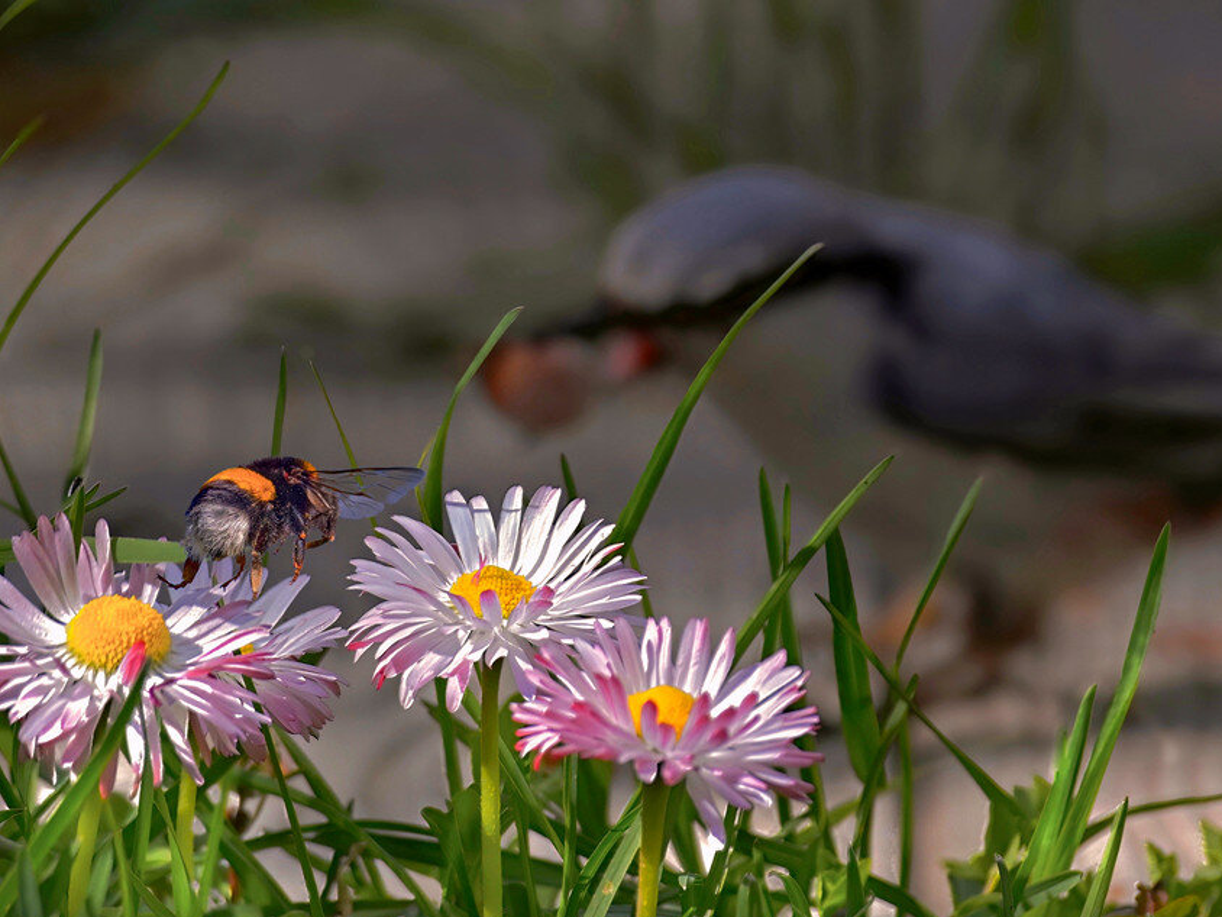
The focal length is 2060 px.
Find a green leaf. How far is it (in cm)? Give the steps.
Pixel: (1121, 696)
Edge pixels: (1072, 852), (1169, 526)
Apparent size = √((1169 - 1072)² + (852 - 526)²) = 340 px
Real size ≈ 3.3 cm
Depth = focal length × real size / apparent size = 2060 × 3.3 / 340 = 20.0 cm
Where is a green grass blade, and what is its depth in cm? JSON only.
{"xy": [20, 309], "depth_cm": 19.8}
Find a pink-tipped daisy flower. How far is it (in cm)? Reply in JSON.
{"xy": [109, 659], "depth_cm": 18.0}
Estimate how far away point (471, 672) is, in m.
0.18
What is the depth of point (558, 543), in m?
0.19
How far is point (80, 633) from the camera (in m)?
0.18
